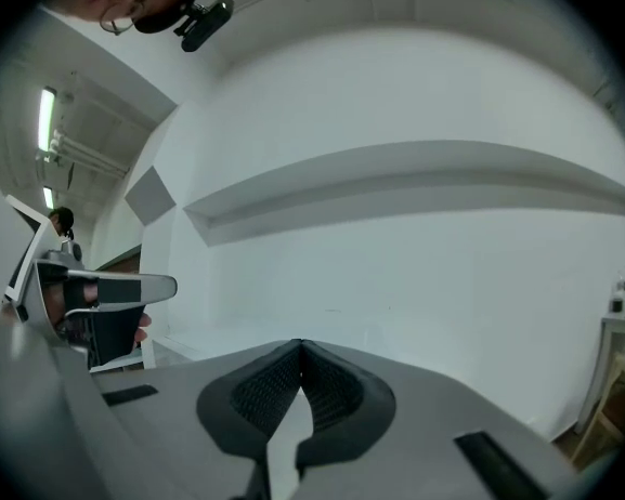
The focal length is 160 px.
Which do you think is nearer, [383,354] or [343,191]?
[383,354]

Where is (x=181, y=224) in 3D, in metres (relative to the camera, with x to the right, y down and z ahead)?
(-0.562, -0.116, 0.587)

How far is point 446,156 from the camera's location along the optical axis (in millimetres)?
405

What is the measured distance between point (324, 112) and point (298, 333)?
755 mm

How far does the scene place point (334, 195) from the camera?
57.7 centimetres

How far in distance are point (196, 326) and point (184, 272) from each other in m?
0.239

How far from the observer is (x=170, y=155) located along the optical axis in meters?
0.533

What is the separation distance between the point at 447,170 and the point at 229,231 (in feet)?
2.998

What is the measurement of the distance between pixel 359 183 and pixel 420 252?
0.315 m

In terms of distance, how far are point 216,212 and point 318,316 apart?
64.2cm

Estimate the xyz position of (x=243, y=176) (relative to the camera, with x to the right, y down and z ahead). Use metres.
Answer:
(-0.232, -0.249, 0.504)

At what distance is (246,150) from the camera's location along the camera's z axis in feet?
1.721

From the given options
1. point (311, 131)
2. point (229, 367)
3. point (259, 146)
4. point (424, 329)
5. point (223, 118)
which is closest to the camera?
point (229, 367)

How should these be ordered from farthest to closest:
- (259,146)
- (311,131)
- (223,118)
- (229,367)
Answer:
(223,118) → (259,146) → (311,131) → (229,367)

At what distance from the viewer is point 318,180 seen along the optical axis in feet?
1.806

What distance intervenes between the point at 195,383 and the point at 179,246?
28.79 inches

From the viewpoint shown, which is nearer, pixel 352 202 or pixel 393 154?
pixel 393 154

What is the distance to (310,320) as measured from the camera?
1.679ft

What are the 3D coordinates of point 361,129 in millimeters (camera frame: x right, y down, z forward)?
(143, -353, 412)

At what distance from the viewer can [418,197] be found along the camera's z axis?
493 mm

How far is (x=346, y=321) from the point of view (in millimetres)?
482

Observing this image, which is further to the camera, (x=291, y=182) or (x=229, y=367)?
(x=291, y=182)

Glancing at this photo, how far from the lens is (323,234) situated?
1.838 feet
